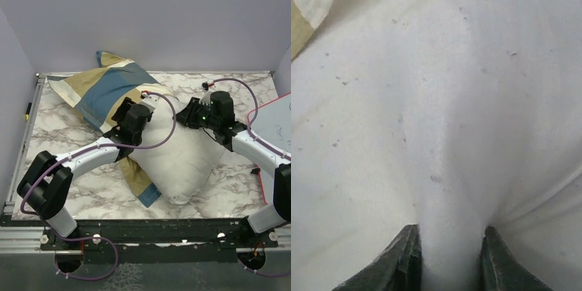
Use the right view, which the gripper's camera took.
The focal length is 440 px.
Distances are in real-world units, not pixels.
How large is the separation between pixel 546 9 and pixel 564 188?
0.204 feet

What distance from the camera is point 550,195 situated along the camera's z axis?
0.135 metres

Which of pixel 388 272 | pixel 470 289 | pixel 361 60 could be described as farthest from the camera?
pixel 361 60

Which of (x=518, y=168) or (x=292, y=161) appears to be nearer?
(x=518, y=168)

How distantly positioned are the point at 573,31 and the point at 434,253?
0.089 meters

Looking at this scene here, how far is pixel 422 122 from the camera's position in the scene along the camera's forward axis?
0.446 feet

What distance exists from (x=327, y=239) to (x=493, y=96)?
76 mm

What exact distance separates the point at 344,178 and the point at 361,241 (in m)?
0.024

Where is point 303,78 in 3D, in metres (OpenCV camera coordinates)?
(-0.052, -0.026, 0.180)

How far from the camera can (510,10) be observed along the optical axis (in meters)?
0.149

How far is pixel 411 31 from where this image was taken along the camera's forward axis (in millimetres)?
155

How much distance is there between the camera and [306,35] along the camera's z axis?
0.595 feet

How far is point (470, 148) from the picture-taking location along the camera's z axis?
12.9cm

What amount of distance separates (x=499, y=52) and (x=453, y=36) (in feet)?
0.052

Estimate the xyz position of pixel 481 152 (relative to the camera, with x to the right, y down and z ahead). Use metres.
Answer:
(0.013, 0.002, 0.130)

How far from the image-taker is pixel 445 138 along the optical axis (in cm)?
12.8

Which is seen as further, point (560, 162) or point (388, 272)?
point (560, 162)

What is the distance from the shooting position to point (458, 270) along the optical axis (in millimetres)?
119

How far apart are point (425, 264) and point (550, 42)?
83 millimetres

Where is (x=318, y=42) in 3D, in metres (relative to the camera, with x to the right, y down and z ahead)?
(-0.046, -0.040, 0.180)

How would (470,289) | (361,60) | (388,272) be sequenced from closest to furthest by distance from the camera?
(388,272) → (470,289) → (361,60)

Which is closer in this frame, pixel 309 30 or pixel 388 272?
pixel 388 272

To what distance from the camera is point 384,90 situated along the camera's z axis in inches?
6.09
